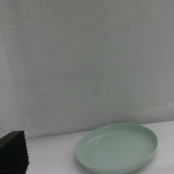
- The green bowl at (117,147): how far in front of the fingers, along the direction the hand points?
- Approx. 13.2 inches.
